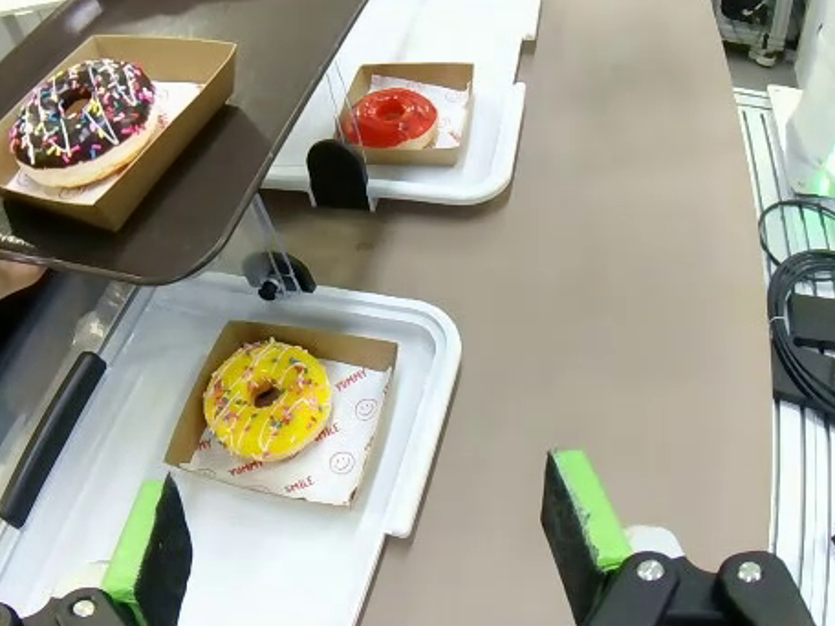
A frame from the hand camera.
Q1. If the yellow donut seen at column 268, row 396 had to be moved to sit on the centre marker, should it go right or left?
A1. right

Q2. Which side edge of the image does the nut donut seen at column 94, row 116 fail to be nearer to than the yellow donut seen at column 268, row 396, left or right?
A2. right

